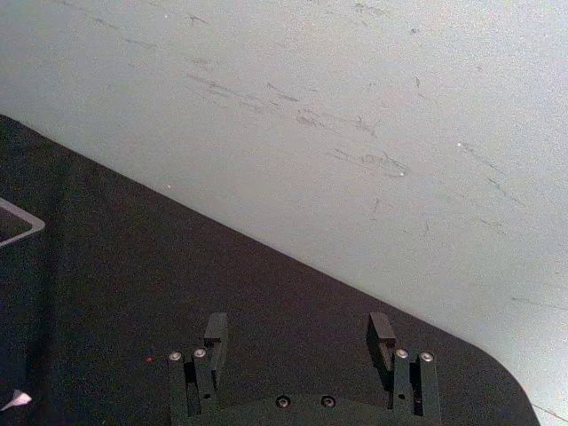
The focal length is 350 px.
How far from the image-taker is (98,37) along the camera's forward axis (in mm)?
425

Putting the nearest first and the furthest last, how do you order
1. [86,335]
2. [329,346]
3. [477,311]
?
[86,335] < [329,346] < [477,311]

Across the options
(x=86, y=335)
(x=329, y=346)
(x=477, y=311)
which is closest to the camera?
(x=86, y=335)

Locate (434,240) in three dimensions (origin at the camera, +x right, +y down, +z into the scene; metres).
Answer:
(0.175, 0.031, 0.399)

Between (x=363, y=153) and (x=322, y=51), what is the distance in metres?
0.116

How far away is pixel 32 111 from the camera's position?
0.491 meters

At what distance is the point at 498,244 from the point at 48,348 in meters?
0.428

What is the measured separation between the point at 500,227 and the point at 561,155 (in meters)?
0.089

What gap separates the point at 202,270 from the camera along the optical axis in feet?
1.196

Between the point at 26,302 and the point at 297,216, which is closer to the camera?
the point at 26,302

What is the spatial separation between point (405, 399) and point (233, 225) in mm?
368

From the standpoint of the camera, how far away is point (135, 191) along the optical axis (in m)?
0.448

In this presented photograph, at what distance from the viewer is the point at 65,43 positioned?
1.443 feet

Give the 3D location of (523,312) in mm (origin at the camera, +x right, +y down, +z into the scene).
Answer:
(279, 115, 400)

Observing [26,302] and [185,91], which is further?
[185,91]

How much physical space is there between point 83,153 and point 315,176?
33.3cm

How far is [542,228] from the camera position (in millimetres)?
362

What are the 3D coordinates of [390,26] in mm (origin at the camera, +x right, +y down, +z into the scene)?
(106, -181, 336)

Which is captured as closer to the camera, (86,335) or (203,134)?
(86,335)

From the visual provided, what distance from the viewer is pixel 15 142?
1.471 ft

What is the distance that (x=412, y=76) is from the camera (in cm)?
34.6

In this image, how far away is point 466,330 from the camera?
42.9 cm

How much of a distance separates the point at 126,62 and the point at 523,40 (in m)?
0.424
